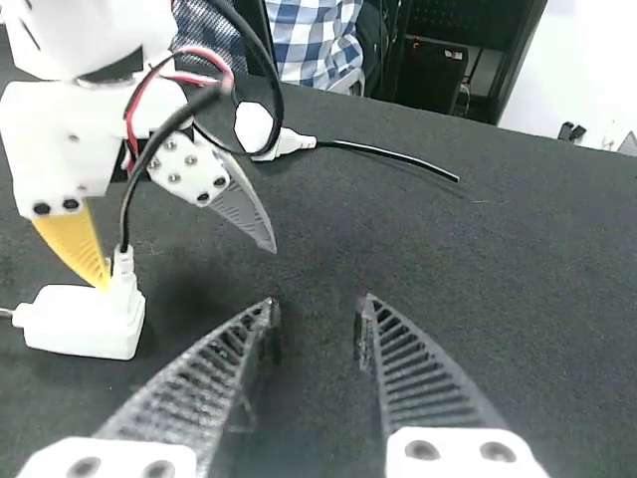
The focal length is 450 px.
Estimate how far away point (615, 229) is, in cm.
30.4
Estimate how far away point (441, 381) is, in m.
0.096
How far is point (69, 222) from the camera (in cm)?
18.4
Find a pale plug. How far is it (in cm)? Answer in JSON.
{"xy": [121, 267], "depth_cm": 20.7}
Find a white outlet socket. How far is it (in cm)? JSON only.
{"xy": [75, 321], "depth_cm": 20.8}
